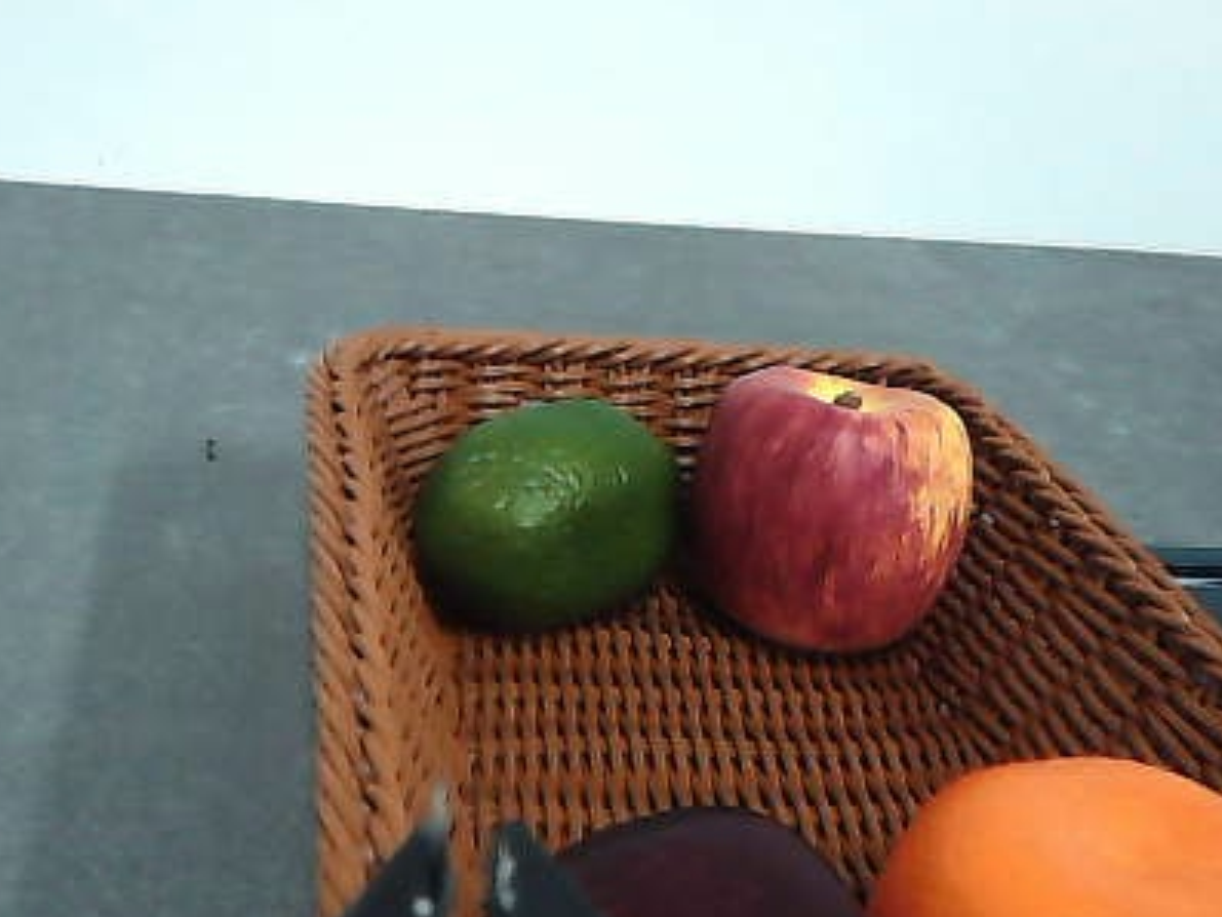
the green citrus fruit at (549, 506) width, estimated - 6.9 centimeters
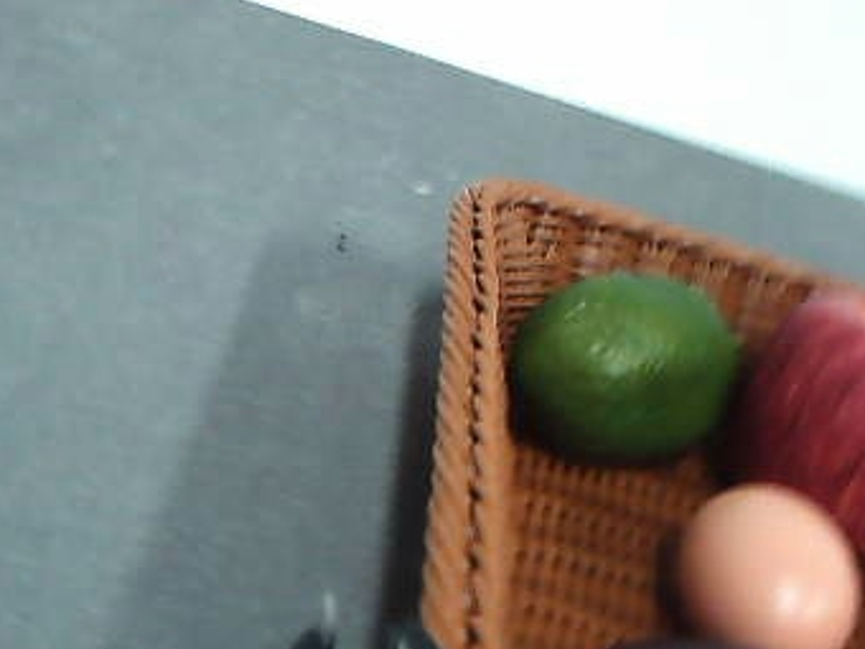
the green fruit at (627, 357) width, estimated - 7.1 centimeters
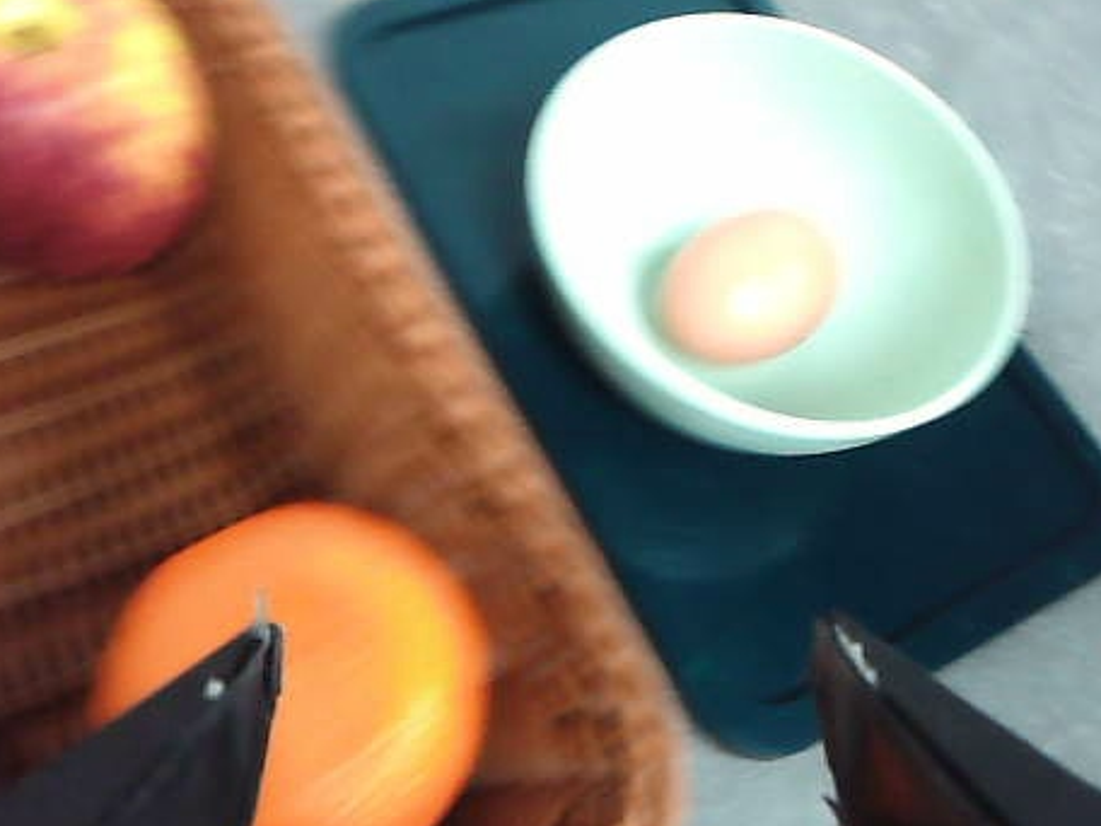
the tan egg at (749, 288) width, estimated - 5.8 centimeters
